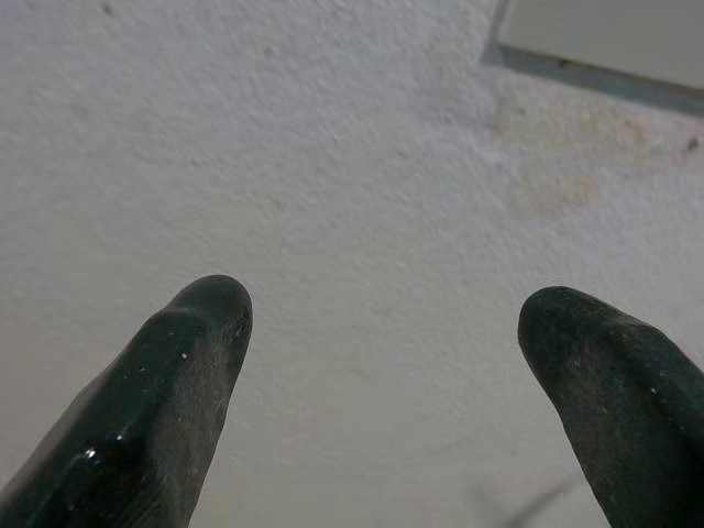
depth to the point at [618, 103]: 6.0 in
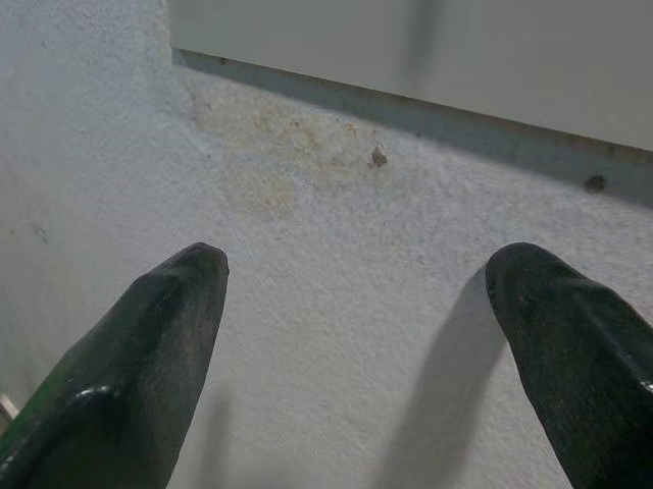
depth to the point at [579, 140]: 3.4 in
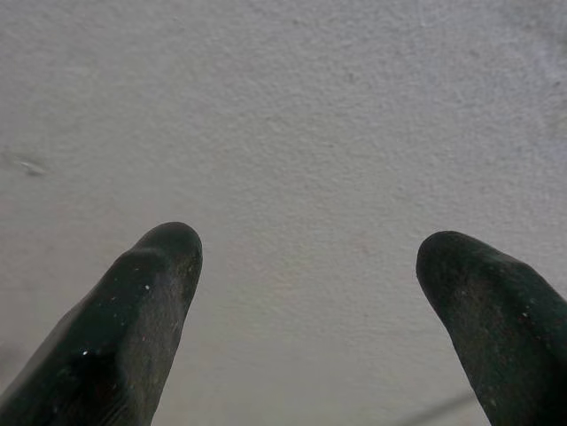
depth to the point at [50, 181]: 7.3 in
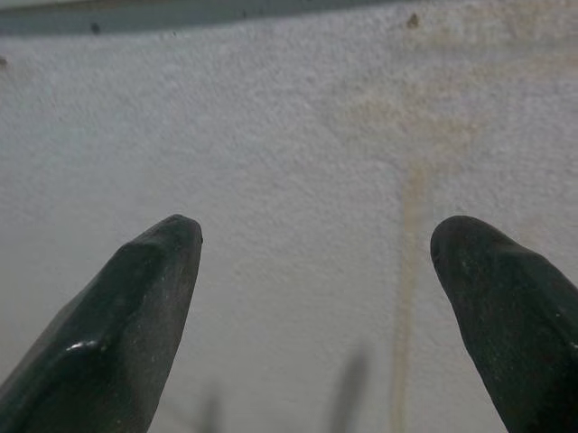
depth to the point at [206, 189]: 6.5 in
